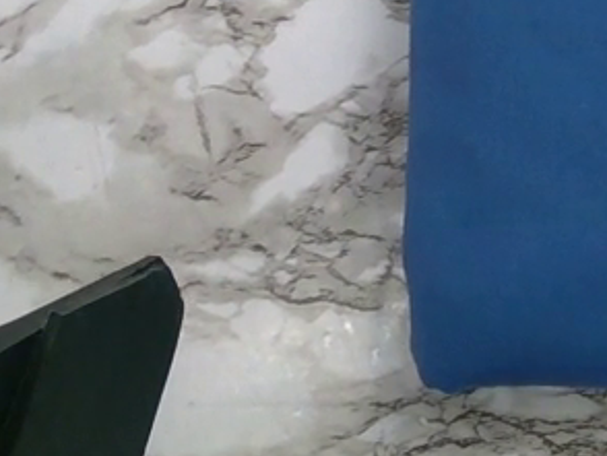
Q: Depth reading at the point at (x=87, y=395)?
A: 12.0 centimeters
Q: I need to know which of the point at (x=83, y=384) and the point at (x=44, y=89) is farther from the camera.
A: the point at (x=44, y=89)
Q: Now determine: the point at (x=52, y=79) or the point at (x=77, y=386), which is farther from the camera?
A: the point at (x=52, y=79)
